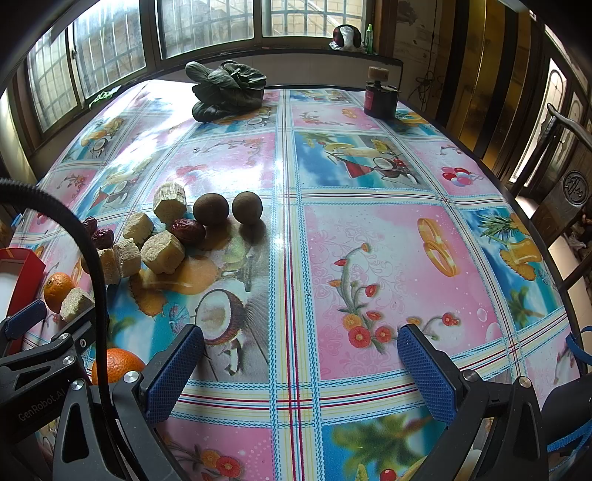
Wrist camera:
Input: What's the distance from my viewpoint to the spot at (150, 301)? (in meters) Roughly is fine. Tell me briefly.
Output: Looks like 0.12 m.
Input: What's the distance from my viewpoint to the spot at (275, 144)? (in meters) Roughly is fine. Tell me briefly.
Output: Looks like 0.23 m.
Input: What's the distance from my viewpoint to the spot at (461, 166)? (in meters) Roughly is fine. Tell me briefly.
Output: Looks like 0.21 m.
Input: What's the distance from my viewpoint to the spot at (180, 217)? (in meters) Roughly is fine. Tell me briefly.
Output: Looks like 0.16 m.
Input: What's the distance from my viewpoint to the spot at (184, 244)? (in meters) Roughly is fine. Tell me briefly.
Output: Looks like 0.14 m.
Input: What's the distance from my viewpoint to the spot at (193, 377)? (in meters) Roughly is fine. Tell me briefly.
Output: Looks like 0.10 m.
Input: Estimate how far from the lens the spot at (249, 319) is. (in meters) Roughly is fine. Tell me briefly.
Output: Approximately 0.12 m.
